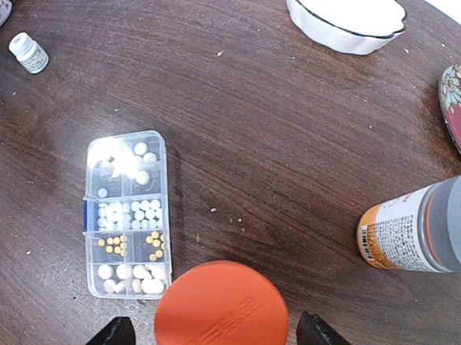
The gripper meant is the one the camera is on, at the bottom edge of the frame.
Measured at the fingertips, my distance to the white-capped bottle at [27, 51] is 320 millimeters.
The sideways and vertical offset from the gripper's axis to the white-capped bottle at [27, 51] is 207 millimeters left and 137 millimeters up.
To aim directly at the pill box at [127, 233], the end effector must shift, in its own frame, down.
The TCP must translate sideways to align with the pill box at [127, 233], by 69 millimeters left.
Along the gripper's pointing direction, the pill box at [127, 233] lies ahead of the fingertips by 111 millimeters.
